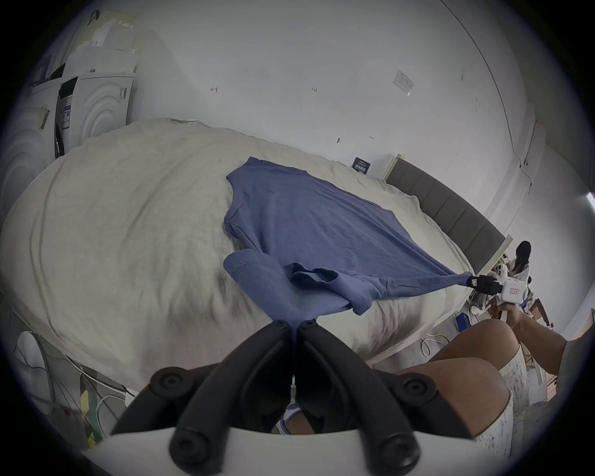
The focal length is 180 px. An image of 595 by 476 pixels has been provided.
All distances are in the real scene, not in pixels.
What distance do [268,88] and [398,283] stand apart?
126.9 centimetres

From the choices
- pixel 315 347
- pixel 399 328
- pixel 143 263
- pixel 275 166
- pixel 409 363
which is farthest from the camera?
pixel 409 363

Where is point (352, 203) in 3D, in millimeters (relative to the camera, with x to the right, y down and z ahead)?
(173, -111, 538)

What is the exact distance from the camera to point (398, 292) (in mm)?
311

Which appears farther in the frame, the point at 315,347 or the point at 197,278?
the point at 197,278

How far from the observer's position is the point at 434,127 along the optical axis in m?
1.22

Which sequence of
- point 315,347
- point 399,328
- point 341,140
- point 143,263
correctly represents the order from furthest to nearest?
1. point 341,140
2. point 399,328
3. point 143,263
4. point 315,347

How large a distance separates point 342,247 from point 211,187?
0.30 m

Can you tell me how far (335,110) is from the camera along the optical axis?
3.439 ft

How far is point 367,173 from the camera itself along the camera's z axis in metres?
1.47

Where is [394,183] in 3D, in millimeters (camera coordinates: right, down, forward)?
(839, -478, 1326)

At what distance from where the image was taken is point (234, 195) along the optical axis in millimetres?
338

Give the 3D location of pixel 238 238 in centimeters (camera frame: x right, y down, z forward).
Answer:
(-9.2, -0.1, 26.3)

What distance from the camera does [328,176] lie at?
74.8 cm

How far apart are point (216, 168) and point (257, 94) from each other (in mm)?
888

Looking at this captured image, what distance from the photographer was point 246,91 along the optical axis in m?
0.84

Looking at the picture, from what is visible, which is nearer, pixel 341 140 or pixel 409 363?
pixel 409 363

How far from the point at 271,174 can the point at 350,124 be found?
42.74 inches

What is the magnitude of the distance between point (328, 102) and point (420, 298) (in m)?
1.30

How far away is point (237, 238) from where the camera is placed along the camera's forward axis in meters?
0.26

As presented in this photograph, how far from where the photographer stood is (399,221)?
2.327 feet

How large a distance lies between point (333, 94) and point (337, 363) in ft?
4.69

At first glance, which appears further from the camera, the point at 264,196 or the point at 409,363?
the point at 409,363
